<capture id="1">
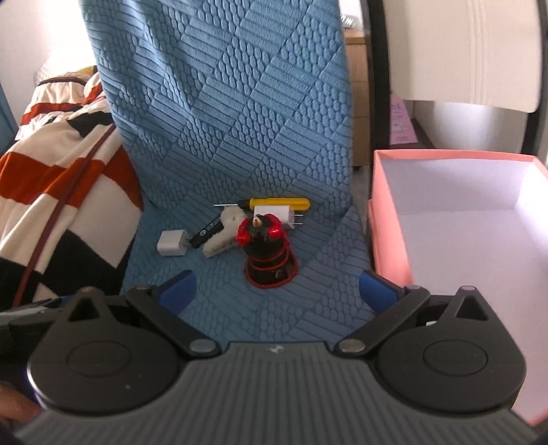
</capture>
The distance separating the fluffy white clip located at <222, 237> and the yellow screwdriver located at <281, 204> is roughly 0.101 metres.
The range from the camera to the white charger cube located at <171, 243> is 0.384 metres.
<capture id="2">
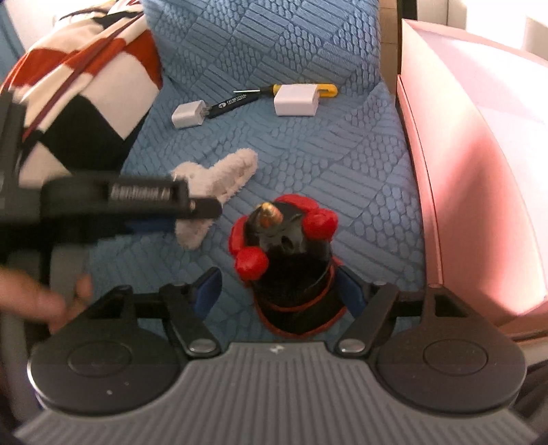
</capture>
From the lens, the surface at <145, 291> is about 0.210 metres away.
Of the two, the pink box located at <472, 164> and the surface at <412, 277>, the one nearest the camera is the pink box located at <472, 164>.
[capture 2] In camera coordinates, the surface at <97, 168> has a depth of 0.292 metres.
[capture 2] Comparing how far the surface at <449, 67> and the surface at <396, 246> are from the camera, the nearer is the surface at <396, 246>.
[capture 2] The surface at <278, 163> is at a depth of 0.272 metres.
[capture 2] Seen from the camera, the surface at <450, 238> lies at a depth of 0.129 metres.
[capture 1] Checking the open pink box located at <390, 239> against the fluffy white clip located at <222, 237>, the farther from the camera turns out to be the fluffy white clip.
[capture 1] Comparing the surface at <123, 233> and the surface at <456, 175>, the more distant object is the surface at <123, 233>.
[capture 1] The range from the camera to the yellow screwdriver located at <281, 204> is 0.387 metres.
